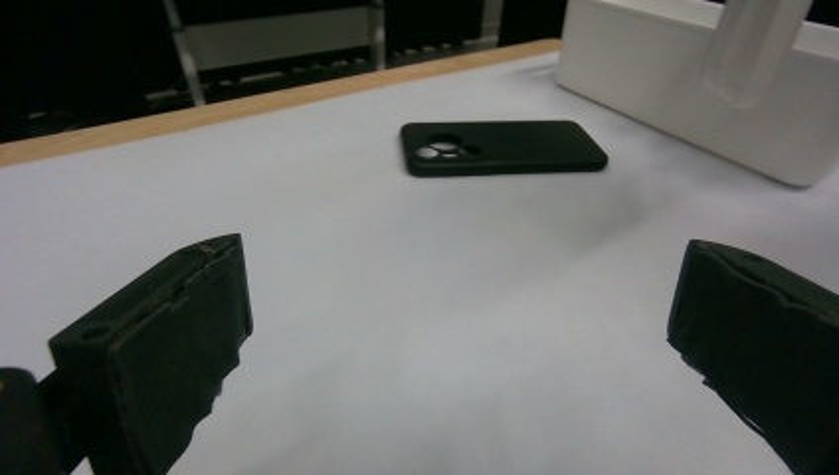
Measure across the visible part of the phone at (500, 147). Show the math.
Physical size ≈ 16.0 cm
Opposite edges: (405, 150), (596, 146)
Size in pixels = √((596 − 405)² + (150 − 146)²) = 191 px
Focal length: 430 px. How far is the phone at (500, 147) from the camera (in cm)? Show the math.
Distance = focal length × physical size ÷ size in pixels = 430 × 16.0 ÷ 191 = 36.0 cm
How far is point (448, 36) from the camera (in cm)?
253.8
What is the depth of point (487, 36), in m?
2.686
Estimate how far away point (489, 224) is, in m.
0.286
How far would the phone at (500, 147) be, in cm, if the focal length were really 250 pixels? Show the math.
Distance = focal length × physical size ÷ size in pixels = 250 × 16.0 ÷ 191 = 20.9 cm
